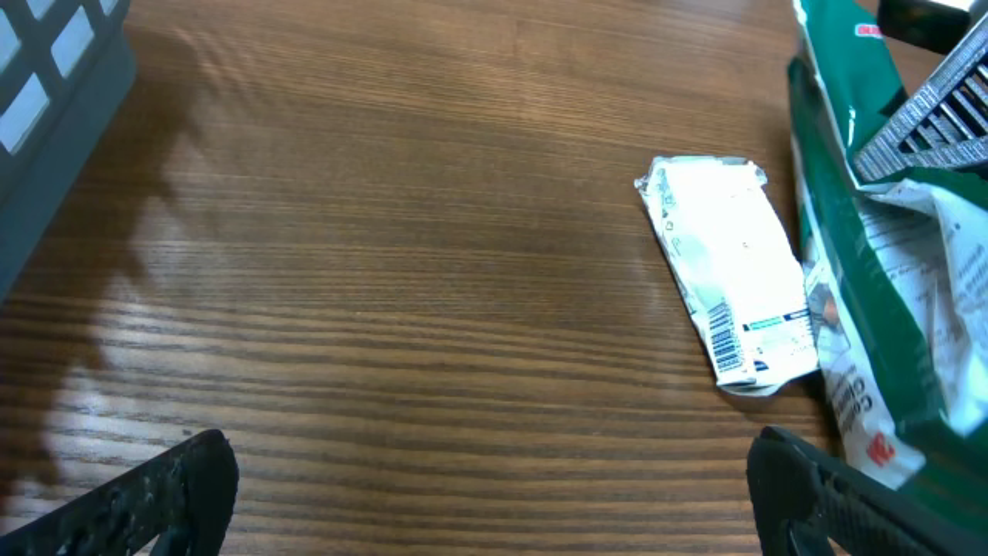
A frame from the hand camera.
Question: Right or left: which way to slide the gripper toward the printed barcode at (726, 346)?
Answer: right

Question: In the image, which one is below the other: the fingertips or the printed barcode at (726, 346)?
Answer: the fingertips

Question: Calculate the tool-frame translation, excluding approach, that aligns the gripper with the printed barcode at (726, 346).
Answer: 10.5 cm to the right, then 5.5 cm down

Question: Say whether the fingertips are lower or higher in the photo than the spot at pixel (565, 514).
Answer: higher

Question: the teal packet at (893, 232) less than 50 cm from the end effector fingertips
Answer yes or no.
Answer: yes

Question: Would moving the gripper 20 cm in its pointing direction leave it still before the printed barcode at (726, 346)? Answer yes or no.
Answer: no

